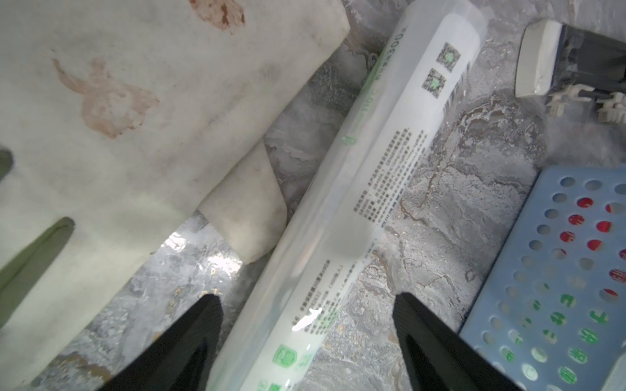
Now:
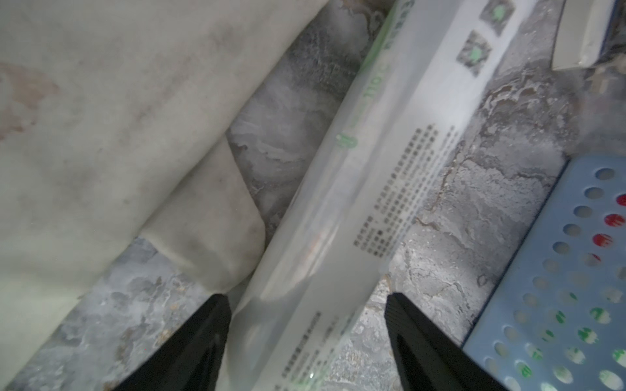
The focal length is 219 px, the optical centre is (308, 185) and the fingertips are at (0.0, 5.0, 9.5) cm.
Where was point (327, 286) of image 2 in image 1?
[335, 241]
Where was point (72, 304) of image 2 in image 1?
[144, 259]
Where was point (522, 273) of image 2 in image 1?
[504, 269]
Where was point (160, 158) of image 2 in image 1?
[221, 150]
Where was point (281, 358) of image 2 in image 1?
[300, 295]
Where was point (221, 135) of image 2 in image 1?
[261, 137]
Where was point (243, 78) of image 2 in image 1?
[279, 97]
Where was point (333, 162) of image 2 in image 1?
[340, 155]
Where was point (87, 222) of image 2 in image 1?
[169, 193]
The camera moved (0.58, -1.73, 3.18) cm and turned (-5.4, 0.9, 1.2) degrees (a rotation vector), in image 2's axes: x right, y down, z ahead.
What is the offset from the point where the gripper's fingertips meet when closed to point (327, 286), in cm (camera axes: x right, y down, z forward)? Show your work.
Match in image 1: (335, 241)
Lens distortion: small
Corrected for the turn = (335, 241) rotated by (5.4, -0.9, -1.2) degrees = (332, 219)
Disparity in y = 219 - 286 = -67 px
Pixels from centre = 219 - 185 = 34 px
Depth = (focal length × move down - pixels from centre × move ahead) / disparity = (219 × (-1.73) - 34 × 3.18) / (-67) = (-378.87 - 108.12) / (-67) = -486.99 / (-67) = 7.3 cm
Right of the camera ≈ 0.6 cm
Down from the camera ≈ 3.1 cm
Offset = (right, down, depth) - fingertips = (0.6, 3.1, 7.3) - (0.0, 5.0, 9.5) = (0.6, -1.9, -2.2) cm
Is that point where the fingertips would close? no
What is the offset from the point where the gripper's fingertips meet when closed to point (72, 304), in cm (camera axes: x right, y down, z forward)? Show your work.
Match in image 1: (144, 259)
Lens distortion: small
Corrected for the turn = (144, 259) rotated by (5.4, -0.9, -1.2) degrees = (145, 241)
Disparity in x = 145 - 72 = 73 px
Pixels from centre = 145 - 308 = -163 px
Depth = (focal length × move right - pixels from centre × move ahead) / disparity = (219 × 0.58 - (-163) × 3.18) / 73 = (127.02 - (-518.34)) / 73 = 645.36 / 73 = 8.8 cm
Right of the camera ≈ -9.6 cm
Down from the camera ≈ 4.5 cm
Offset = (right, down, depth) - fingertips = (-9.6, 4.5, 8.8) - (0.0, 5.0, 9.5) = (-9.6, -0.5, -0.7) cm
Is that point where the fingertips would close? no
